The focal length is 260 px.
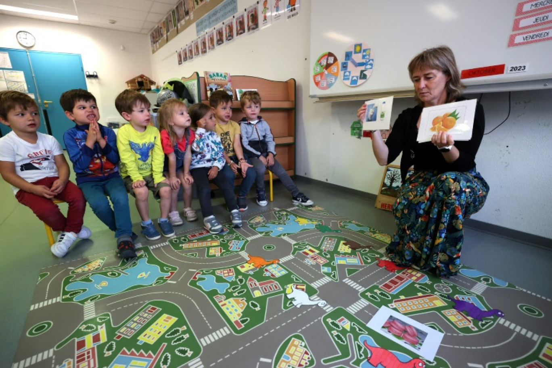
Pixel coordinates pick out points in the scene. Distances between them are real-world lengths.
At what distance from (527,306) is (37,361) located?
179 centimetres

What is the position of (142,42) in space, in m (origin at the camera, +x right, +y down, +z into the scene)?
(-3.26, -3.46, 6.39)

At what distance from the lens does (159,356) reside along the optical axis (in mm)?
857

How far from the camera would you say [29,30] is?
17.1 feet

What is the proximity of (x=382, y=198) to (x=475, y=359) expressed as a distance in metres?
1.37

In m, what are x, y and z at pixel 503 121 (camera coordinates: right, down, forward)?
(1.36, -0.37, 1.56)

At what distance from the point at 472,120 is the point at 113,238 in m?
2.06

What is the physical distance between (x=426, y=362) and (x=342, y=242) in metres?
0.78

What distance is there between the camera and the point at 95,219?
6.74 feet

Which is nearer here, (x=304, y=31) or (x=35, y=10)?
(x=304, y=31)

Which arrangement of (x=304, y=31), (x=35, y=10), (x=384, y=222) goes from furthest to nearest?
(x=35, y=10), (x=304, y=31), (x=384, y=222)

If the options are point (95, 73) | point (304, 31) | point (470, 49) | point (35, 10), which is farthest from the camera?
point (95, 73)

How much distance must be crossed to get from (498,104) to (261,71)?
244 centimetres

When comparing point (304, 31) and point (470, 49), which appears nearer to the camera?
point (470, 49)

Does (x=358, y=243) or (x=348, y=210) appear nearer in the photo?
(x=358, y=243)

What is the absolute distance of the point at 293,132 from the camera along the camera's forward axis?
9.45ft

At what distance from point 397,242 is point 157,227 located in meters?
1.57

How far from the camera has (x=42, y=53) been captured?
531cm

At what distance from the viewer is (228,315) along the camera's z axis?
102 centimetres

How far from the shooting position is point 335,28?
211 cm

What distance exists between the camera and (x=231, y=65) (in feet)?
12.3

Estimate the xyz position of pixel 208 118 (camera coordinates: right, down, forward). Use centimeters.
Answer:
(-51, -49, 197)

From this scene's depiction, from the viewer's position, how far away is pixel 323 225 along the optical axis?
182 cm
